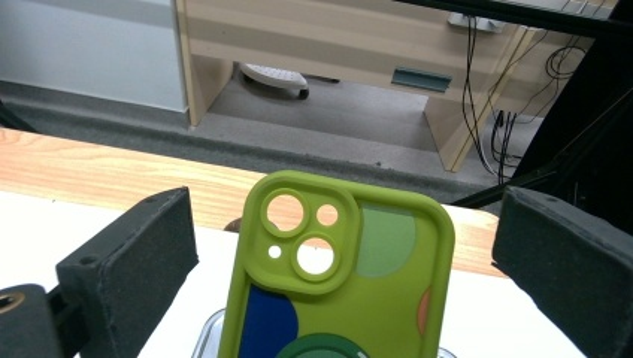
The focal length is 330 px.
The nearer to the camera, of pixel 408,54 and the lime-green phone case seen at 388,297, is the lime-green phone case seen at 388,297.
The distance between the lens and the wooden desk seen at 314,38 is 116.2 cm.
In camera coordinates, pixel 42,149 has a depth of 31.5 cm.
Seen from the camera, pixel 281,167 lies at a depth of 133.6 cm.
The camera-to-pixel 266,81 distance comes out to 170.5 cm.
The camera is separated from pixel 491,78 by 118.6 cm.
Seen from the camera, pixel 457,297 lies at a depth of 23.0 cm.
